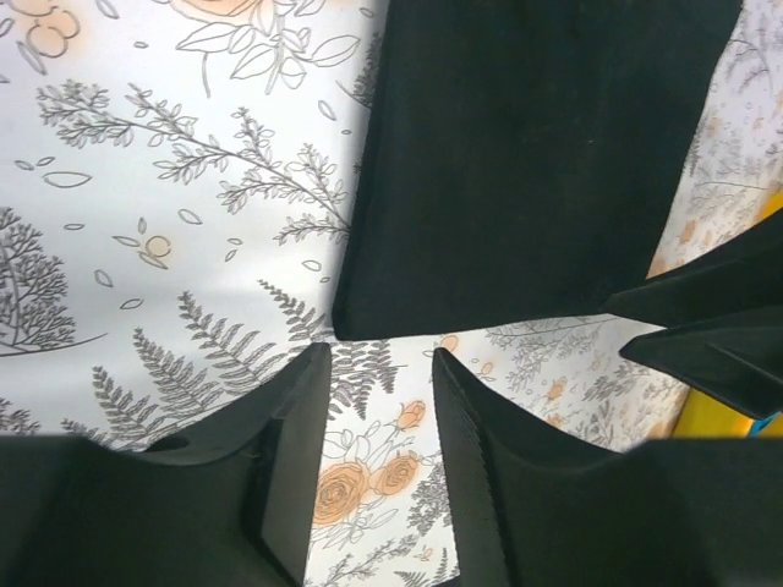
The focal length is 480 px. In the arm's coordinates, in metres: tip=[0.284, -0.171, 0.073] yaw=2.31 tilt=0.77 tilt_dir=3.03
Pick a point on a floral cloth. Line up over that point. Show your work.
Floral cloth: at (184, 135)
Where the gripper would land: (291, 296)
Gap right in the picture: about -0.033 m
Gap up in the picture: about 0.063 m
Picture right, in the arm's axes = (cos(yaw), sin(yaw)) = (cos(2.31), sin(2.31)) = (-0.674, 0.739)
Picture up, in the arm's axes = (-sin(yaw), cos(yaw)) = (-0.739, -0.674)
Move = gap right * picture right + gap up * picture up = -0.033 * (-0.674, 0.739) + 0.063 * (-0.739, -0.674) = (-0.024, -0.067) m
Goal = tip + move = (0.284, -0.171) + (-0.024, -0.067) = (0.260, -0.238) m
Distance to move = sqrt((-0.024)^2 + (-0.067)^2) = 0.071 m
Already lined up (within 0.02 m)? 0.071 >= 0.02, so no
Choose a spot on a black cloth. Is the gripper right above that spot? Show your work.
Black cloth: at (534, 122)
Where the gripper would land: (291, 296)
Gap right in the picture: about 0.127 m
Gap up in the picture: about 0.063 m
Picture right, in the arm's axes = (cos(yaw), sin(yaw)) = (cos(2.31), sin(2.31)) = (-0.674, 0.739)
Picture up, in the arm's axes = (-sin(yaw), cos(yaw)) = (-0.739, -0.674)
Move = gap right * picture right + gap up * picture up = 0.127 * (-0.674, 0.739) + 0.063 * (-0.739, -0.674) = (-0.132, 0.051) m
Goal = tip + move = (0.284, -0.171) + (-0.132, 0.051) = (0.152, -0.120) m
Distance to move = sqrt((-0.132)^2 + 0.051^2) = 0.142 m
Lined up (within 0.02 m)? 0.142 >= 0.02, so no
